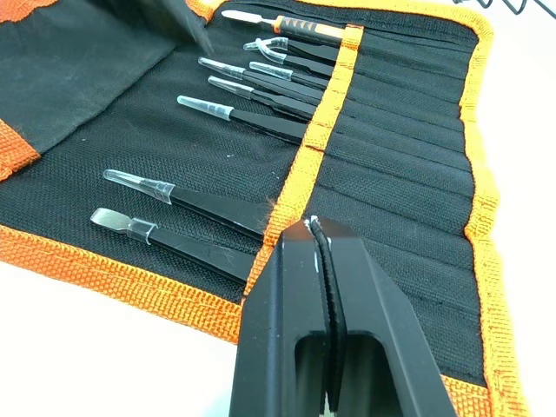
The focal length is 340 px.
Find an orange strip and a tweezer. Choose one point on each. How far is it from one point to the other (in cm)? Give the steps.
Orange strip: pixel (18, 154), depth ≈ 12.0 cm
Tweezer: pixel (232, 264), depth ≈ 10.8 cm
Offset in the image plane ≈ 8.6 cm
Depth offset = 12.0 - 10.8 = 1.2 cm
Straight-line distance = √(offset in the image plane² + depth offset²) = √(8.6² + 1.2²) = 8.7 cm
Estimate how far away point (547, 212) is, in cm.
12.3
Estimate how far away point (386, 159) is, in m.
0.135
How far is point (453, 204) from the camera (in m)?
0.124
